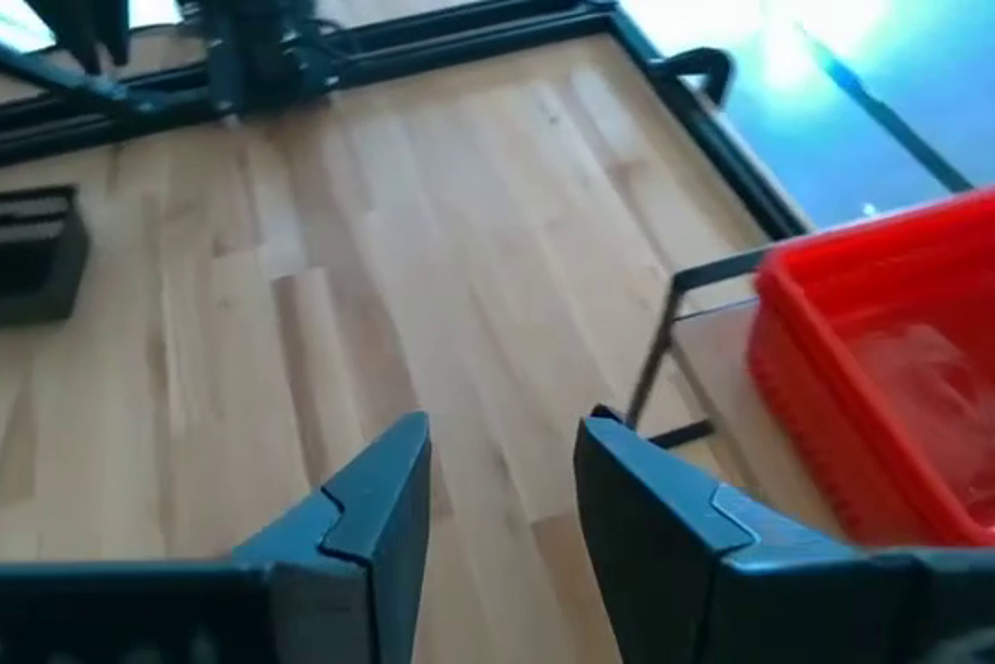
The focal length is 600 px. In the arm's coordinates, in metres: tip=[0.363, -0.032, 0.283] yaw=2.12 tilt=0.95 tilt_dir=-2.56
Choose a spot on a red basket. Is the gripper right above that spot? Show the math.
Red basket: at (890, 325)
Spot straight below the gripper: (492, 644)
Gap right in the image: about 0.185 m
Gap up in the image: about 0.111 m
Image right, in the arm's axes = (cos(yaw), sin(yaw)) = (cos(2.12), sin(2.12)) = (-0.522, 0.853)
Image up, in the arm's axes = (-sin(yaw), cos(yaw)) = (-0.853, -0.522)
Move = gap right * image right + gap up * image up = 0.185 * (-0.522, 0.853) + 0.111 * (-0.853, -0.522) = (-0.191, 0.100) m
Goal = tip + move = (0.363, -0.032) + (-0.191, 0.100) = (0.172, 0.068) m
Distance to move = sqrt((-0.191)^2 + 0.100^2) = 0.216 m
Lined up (within 0.02 m)? 0.216 >= 0.02, so no
